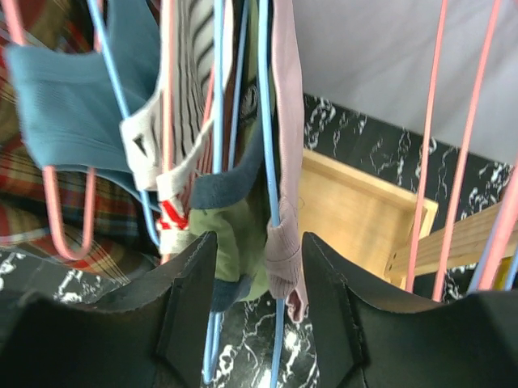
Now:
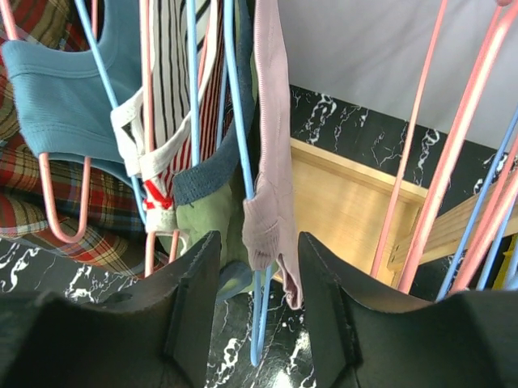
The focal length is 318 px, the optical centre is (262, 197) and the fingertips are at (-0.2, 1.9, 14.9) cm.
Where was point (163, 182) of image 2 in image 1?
[181, 201]
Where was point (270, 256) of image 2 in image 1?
[293, 284]
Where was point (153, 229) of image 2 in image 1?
[168, 252]
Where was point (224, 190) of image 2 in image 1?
[241, 203]
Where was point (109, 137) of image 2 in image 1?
[116, 146]
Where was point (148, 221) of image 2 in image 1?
[163, 242]
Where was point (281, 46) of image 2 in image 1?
[295, 56]
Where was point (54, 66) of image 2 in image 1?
[61, 72]
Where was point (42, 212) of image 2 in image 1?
[39, 221]
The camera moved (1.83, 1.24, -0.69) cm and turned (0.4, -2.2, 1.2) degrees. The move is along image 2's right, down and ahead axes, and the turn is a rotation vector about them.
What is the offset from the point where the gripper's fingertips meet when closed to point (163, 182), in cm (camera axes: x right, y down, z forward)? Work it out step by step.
Match in image 1: (181, 201)
Lens distortion: small
Without the rotation = (181, 201) rotated by (-0.4, 2.2, -1.2) degrees = (194, 205)
Shift in x = 194 - 163 = 31 px
Pixels from centre = 194 - 262 = -68 px
Depth = (focal length · move right - pixels from centre · move ahead) / shift = (318 · 1.83 - (-68) · (-0.69)) / 31 = (581.94 - 46.92) / 31 = 535.02 / 31 = 17.3 cm
Right of the camera = (x - centre x) · depth / focal length = (163 - 262) · 17.3 / 318 = -5.4 cm
Down from the camera = (y - centre y) · depth / focal length = (182 - 197) · 17.3 / 318 = -0.8 cm
Offset = (right, down, depth) - fingertips = (-5.4, -0.8, 17.3) - (-0.2, 1.9, 14.9) = (-5.2, -2.7, 2.4) cm
Would closing now pinch that exact spot? no
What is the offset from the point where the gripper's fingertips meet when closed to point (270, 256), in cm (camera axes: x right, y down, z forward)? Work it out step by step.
Match in image 1: (293, 284)
Lens distortion: small
Without the rotation = (293, 284) rotated by (-0.4, 2.2, -1.2) degrees = (307, 286)
Shift in x = 307 - 270 = 37 px
Pixels from centre = 307 - 262 = 45 px
Depth = (focal length · move right - pixels from centre · move ahead) / shift = (318 · 1.83 - 45 · (-0.69)) / 37 = (581.94 - (-31.05)) / 37 = 612.99 / 37 = 16.6 cm
Right of the camera = (x - centre x) · depth / focal length = (270 - 262) · 16.6 / 318 = 0.4 cm
Down from the camera = (y - centre y) · depth / focal length = (256 - 197) · 16.6 / 318 = 3.1 cm
Offset = (right, down, depth) - fingertips = (0.4, 3.1, 16.6) - (-0.2, 1.9, 14.9) = (0.6, 1.2, 1.7) cm
Would closing now pinch that exact spot? no
